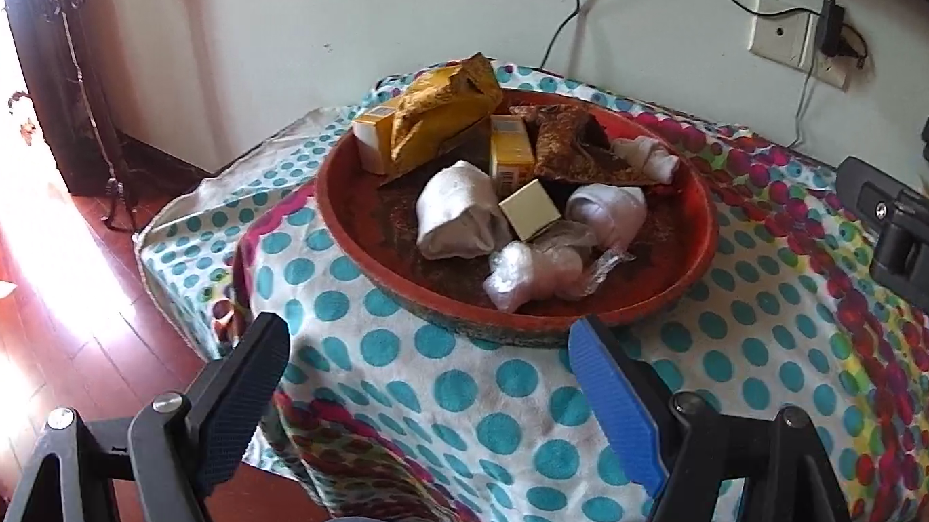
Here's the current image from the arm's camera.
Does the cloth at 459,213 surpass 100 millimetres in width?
No.
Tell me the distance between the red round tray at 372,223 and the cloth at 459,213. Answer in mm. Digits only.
89
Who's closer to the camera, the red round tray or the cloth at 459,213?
cloth
